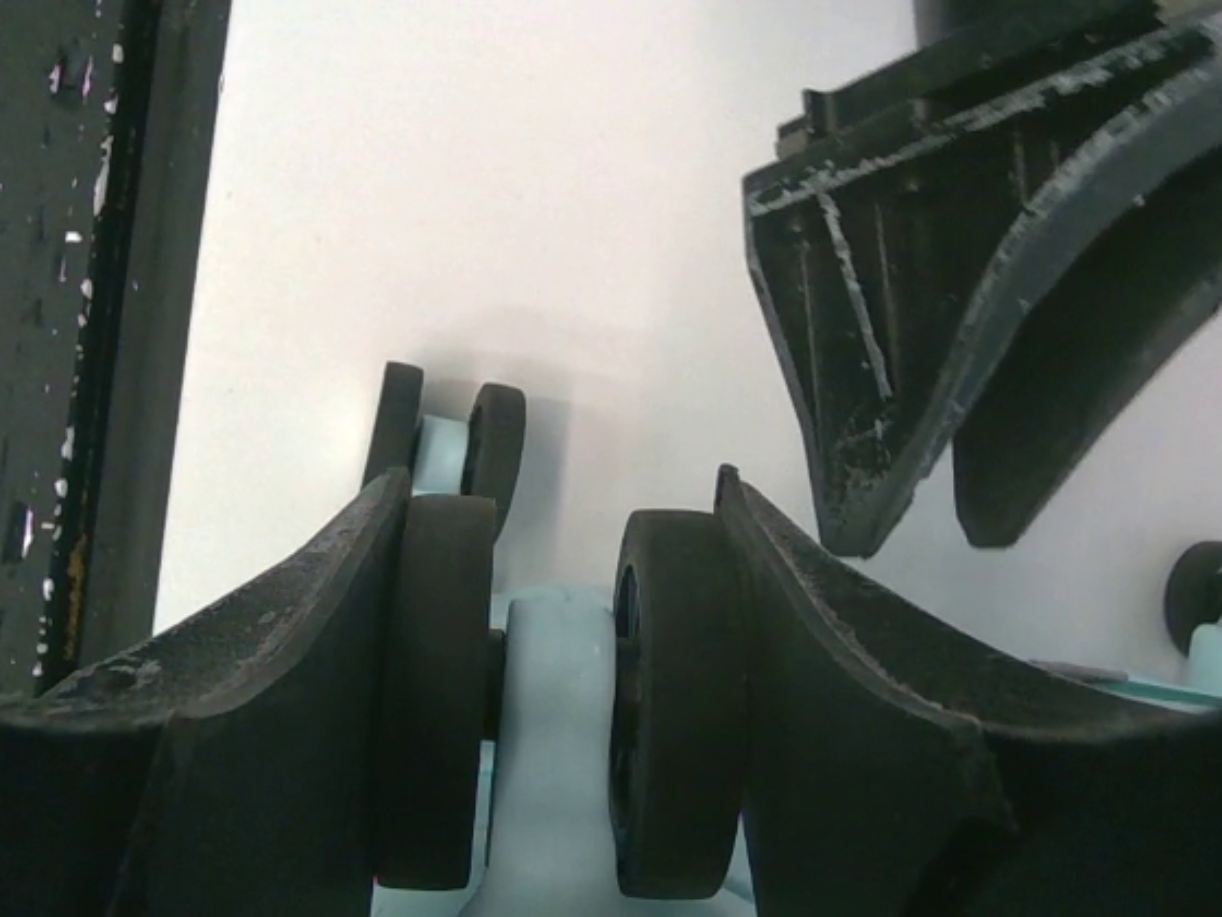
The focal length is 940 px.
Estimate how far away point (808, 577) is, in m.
0.102
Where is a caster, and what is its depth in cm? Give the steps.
Location: (463, 457)
Edge pixels: (373, 429), (521, 461)
Span in the image = √((521 - 373)² + (461 - 429)²) = 151 px
Actual span ≈ 4.8 cm
Distance = focal length · actual span / span in the image = 940 · 4.8 / 151 = 29.9 cm
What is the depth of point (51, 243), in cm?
31.2
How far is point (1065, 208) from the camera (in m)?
0.165
